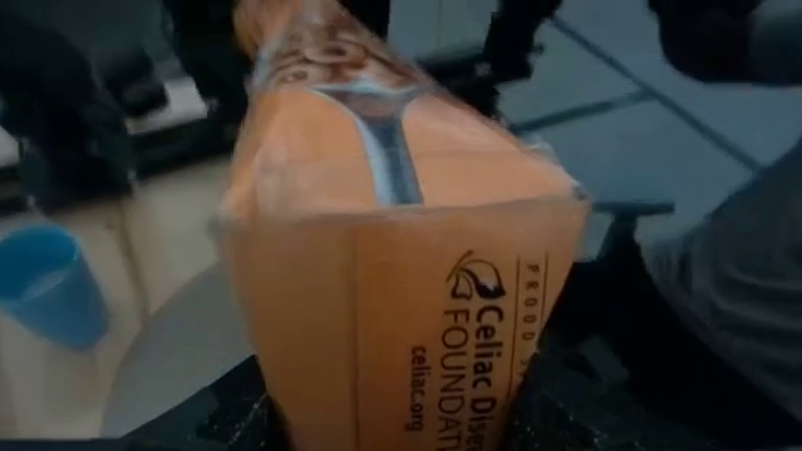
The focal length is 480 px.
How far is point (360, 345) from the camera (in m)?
0.070
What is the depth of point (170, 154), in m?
0.574
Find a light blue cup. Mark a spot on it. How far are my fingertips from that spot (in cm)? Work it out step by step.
Where the fingertips would meet: pixel (396, 354), depth: about 11.0 cm
Light blue cup: pixel (18, 265), depth: about 40.2 cm
Ahead = object depth - fingertip depth = 40.2 - 11.0 = 29.2 cm
Right of the fingertips: about -29.3 cm
Down from the fingertips: about -2.3 cm
Distance = sqrt(ahead^2 + right^2 + down^2) = sqrt(29.2^2 + (-29.3)^2 + (-2.3)^2) = 41.4 cm
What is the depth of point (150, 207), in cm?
54.8
